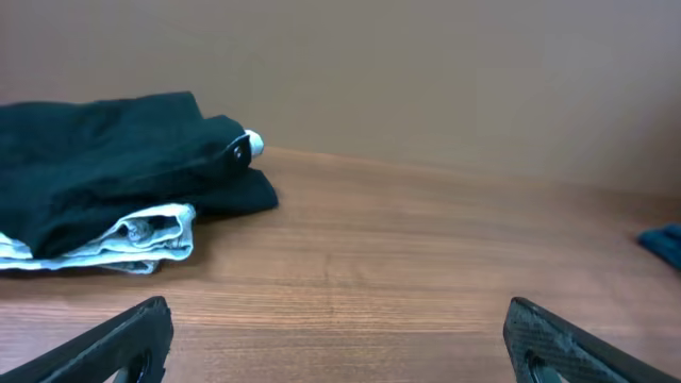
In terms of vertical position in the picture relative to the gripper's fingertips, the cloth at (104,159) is further up.
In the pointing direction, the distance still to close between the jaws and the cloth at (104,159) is 0.231 metres.
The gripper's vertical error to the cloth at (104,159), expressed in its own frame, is 0.041 metres down.
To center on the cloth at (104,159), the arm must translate left.
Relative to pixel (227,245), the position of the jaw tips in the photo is lower.
